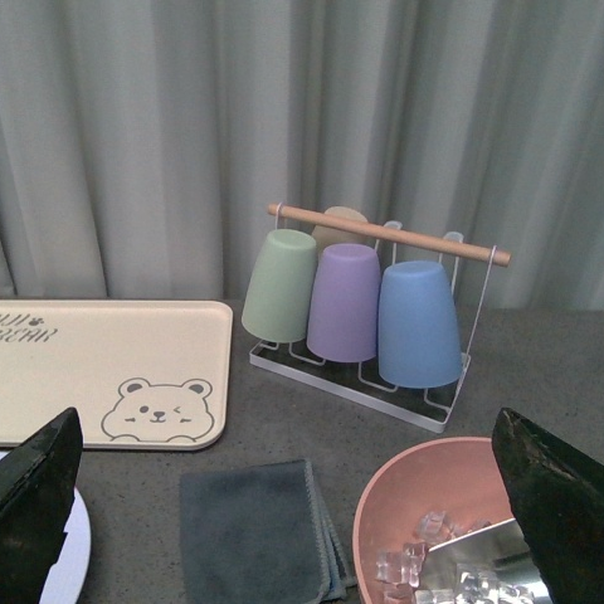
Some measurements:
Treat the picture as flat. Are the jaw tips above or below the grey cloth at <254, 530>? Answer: above
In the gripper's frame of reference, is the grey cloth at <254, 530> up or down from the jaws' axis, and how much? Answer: down: 28.9 centimeters
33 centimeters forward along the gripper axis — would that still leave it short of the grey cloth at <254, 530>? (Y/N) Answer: N
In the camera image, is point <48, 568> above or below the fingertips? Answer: below
